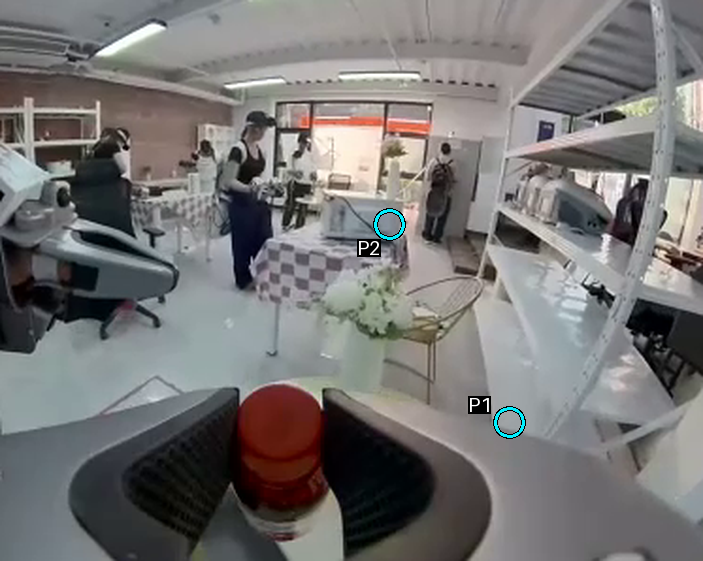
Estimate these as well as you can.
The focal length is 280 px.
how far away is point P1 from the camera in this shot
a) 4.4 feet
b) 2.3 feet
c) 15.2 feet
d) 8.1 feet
a) 4.4 feet
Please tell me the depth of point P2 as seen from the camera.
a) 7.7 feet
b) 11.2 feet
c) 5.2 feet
c) 5.2 feet
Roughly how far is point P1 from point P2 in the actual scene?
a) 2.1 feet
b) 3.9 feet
b) 3.9 feet
